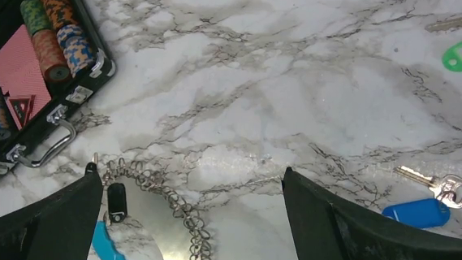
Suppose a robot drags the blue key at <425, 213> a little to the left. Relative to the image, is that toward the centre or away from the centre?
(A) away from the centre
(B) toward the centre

B

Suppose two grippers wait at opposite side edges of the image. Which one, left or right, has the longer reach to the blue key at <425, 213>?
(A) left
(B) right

A

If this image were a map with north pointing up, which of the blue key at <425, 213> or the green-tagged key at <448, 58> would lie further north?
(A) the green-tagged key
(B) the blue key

A

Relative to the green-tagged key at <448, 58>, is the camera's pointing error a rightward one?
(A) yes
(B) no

B

